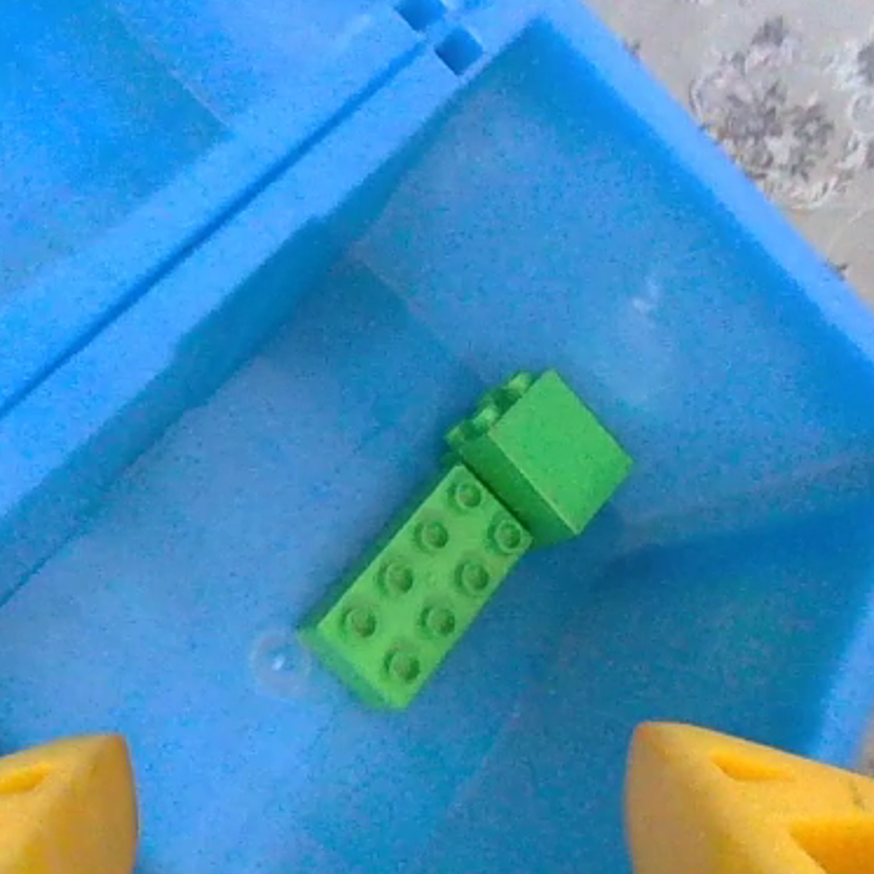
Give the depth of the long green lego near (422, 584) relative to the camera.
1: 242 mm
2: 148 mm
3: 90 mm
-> 1
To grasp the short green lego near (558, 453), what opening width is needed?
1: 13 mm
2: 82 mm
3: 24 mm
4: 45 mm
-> 4
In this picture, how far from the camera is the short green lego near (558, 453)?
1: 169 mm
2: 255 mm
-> 2
